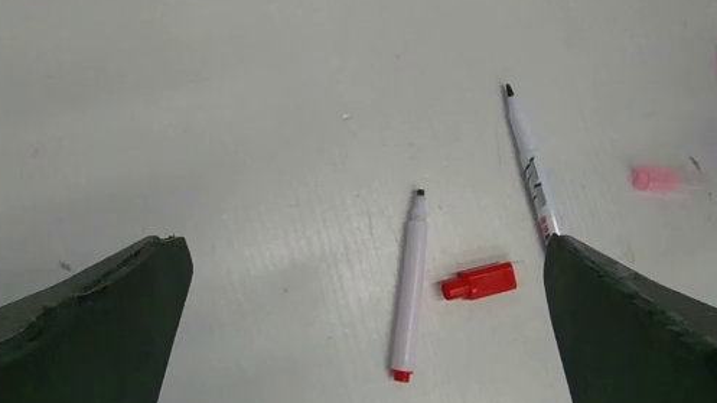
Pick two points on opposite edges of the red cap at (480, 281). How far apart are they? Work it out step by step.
True size ≈ 3.4 cm
Edges: (443, 291), (513, 274)
Size in the image = √((513 − 443)² + (291 − 274)²) = 72 px
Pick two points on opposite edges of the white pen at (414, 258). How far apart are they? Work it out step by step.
True size ≈ 8.6 cm
Edges: (400, 382), (422, 189)
Size in the image = √((422 − 400)² + (382 − 189)²) = 194 px
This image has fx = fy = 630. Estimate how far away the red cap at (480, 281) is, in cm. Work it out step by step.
Distance from the camera = focal length × true size / size in the image = 630 × 3.4 / 72 = 29.8 cm
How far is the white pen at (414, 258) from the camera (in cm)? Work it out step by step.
Distance from the camera = focal length × true size / size in the image = 630 × 8.6 / 194 = 27.9 cm
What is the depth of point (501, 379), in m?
0.291
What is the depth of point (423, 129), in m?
0.300
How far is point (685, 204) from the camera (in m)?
0.335
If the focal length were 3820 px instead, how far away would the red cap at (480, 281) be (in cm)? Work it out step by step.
Distance from the camera = focal length × true size / size in the image = 3820 × 3.4 / 72 = 180.4 cm
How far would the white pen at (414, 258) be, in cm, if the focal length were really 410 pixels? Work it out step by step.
Distance from the camera = focal length × true size / size in the image = 410 × 8.6 / 194 = 18.2 cm
